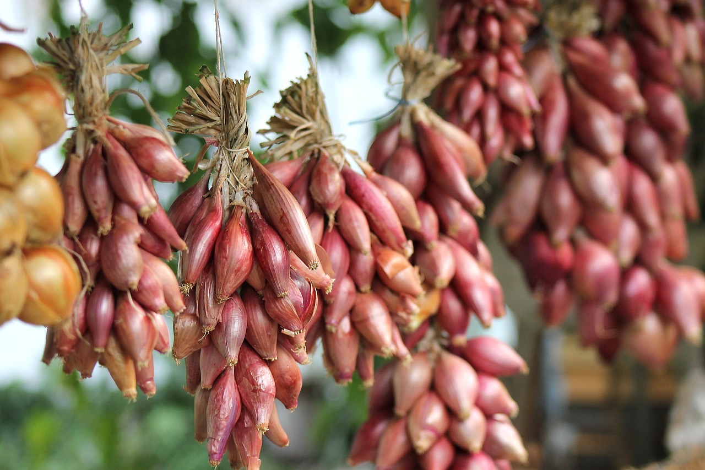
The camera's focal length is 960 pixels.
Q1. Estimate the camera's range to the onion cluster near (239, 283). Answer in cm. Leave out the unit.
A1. 88.9

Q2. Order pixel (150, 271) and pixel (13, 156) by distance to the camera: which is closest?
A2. pixel (13, 156)

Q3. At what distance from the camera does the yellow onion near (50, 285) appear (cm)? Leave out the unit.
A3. 77.5

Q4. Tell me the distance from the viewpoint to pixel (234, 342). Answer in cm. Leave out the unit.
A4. 88.8

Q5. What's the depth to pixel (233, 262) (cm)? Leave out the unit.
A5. 87.9

